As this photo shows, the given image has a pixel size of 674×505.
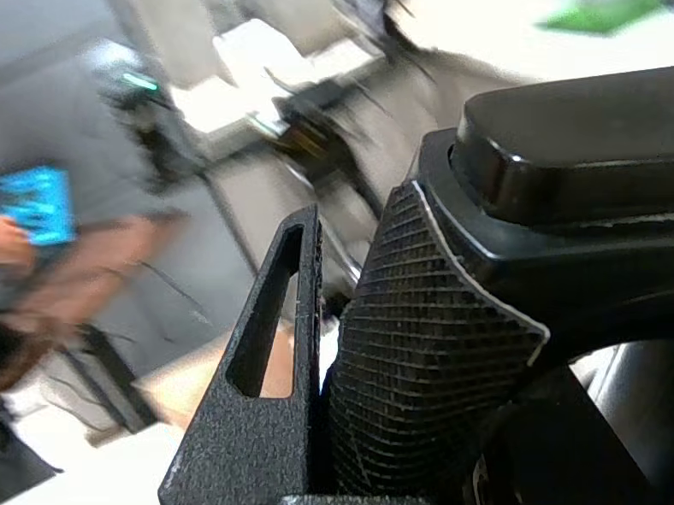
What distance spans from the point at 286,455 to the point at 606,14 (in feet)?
4.11

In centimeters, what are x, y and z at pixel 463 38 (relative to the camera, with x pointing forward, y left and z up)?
(137.6, -31.0, 52.6)

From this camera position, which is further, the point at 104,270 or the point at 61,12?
the point at 61,12

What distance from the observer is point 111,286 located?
3.404ft

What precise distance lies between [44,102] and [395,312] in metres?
1.61

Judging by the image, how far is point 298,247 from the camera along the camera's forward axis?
0.12 m

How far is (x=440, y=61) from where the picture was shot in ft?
4.67

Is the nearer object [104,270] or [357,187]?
[104,270]

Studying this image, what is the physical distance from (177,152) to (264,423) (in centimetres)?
131.6

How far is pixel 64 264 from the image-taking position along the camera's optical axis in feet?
3.88

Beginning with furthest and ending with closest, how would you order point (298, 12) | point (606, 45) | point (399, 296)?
point (298, 12), point (606, 45), point (399, 296)

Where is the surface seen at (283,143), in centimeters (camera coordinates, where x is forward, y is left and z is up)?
(131.6, 12.7, 25.6)

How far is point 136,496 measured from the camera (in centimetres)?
50.9

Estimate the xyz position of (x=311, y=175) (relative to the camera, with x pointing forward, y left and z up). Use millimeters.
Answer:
(1360, 62, 187)

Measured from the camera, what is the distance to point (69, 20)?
1.36 m

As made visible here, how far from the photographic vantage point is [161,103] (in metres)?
1.06

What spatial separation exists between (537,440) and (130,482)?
0.54 meters

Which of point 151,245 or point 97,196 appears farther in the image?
point 97,196

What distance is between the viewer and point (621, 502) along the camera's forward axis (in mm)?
70

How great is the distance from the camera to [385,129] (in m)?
1.59

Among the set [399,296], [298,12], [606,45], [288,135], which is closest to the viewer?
[399,296]

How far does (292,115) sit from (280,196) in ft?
1.76

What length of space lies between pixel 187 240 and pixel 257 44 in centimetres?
59.6
